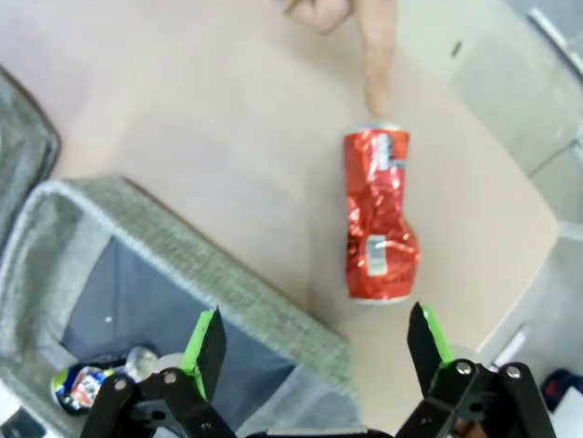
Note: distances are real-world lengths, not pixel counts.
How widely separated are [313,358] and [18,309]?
256 mm

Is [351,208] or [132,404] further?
[351,208]

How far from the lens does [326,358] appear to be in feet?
0.75

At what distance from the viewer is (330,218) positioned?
0.28m

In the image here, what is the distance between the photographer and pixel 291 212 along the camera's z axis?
0.915 ft

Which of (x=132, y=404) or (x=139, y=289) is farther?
(x=139, y=289)

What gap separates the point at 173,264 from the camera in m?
0.20

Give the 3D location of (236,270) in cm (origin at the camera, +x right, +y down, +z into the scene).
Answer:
(-4.4, 4.0, 26.5)

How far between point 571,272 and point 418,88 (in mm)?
1548

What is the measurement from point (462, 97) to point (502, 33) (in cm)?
40.3

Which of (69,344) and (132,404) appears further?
(69,344)

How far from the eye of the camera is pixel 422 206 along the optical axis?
0.28 m

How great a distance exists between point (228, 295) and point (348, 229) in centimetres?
11.5

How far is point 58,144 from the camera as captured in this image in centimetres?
27.2

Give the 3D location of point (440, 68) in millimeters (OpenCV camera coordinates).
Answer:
(547, -556, 1088)

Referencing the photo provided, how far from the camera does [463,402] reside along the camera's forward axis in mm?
81

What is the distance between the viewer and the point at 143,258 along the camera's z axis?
27.5 centimetres

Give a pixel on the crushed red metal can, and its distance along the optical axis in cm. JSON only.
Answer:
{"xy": [377, 215], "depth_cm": 23.1}
